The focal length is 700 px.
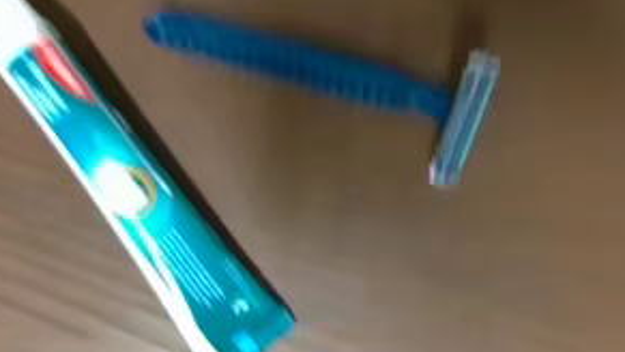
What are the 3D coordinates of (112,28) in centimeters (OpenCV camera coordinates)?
(-6.6, -4.9, 24.4)

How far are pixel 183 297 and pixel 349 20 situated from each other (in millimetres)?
109

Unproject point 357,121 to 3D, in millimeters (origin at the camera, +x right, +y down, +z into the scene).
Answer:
(16, -18, 242)

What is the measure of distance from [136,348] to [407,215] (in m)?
0.104

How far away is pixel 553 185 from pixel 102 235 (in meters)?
0.157

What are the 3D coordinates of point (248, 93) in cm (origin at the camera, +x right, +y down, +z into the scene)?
(-2.1, -2.8, 24.3)

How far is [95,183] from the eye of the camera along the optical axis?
0.742ft

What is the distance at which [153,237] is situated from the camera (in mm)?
227

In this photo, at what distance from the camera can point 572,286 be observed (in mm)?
241

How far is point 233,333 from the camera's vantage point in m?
0.232

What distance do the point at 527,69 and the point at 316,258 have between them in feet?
0.325

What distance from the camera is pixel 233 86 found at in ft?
0.798

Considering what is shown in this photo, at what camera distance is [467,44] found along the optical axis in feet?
0.799

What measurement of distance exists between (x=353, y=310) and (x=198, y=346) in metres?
0.054

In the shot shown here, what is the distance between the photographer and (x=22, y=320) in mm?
242

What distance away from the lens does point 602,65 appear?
243 mm

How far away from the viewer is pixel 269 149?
24.2 cm

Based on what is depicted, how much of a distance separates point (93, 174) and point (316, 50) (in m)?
0.083
